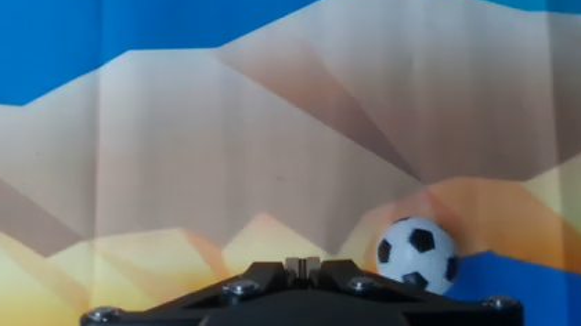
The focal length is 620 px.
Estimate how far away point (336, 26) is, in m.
0.304
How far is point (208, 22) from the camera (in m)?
0.304
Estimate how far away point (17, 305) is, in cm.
29.0
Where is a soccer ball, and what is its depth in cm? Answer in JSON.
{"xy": [418, 261], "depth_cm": 26.1}
